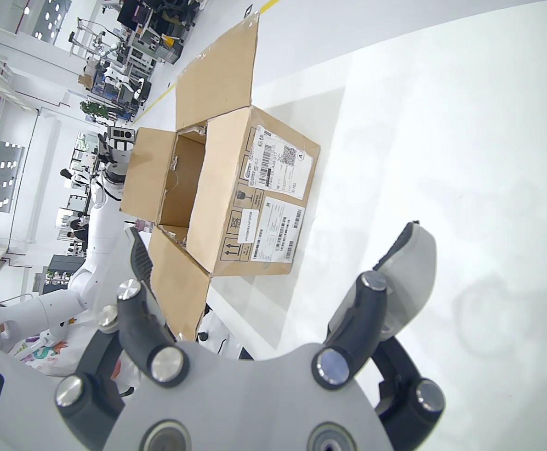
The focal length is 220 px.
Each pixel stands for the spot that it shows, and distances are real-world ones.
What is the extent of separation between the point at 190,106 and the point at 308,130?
0.791 feet

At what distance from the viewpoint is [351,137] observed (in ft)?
1.123

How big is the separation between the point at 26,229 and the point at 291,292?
7.689m

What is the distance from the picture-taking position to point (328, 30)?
1.241 meters

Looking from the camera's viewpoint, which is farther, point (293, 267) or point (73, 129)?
point (73, 129)

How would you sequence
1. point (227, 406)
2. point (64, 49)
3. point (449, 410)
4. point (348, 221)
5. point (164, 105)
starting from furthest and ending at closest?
point (64, 49) > point (164, 105) > point (348, 221) > point (449, 410) > point (227, 406)

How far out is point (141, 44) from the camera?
3683mm

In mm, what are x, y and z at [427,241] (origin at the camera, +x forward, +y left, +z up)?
(88, -60, -6)

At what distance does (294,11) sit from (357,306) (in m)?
2.163

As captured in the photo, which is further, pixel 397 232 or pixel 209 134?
pixel 209 134

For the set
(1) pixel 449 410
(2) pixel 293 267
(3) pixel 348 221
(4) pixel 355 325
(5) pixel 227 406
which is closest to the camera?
(5) pixel 227 406

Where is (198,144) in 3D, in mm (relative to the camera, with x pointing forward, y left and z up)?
(529, 192, 204)

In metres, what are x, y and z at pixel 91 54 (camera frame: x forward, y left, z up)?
(4.491, 4.429, 4.160)

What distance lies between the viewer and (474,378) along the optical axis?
21.4 cm

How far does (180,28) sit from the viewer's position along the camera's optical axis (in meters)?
3.562

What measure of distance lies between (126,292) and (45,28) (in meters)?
8.229

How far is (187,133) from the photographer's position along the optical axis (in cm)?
46.8

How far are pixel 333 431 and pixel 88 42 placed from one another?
767.9 centimetres

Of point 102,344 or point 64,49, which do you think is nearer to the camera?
point 102,344

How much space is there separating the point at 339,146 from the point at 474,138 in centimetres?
17.2

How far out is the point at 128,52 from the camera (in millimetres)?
4216

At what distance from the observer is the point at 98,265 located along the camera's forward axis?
0.596 meters

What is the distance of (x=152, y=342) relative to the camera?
6.2 cm
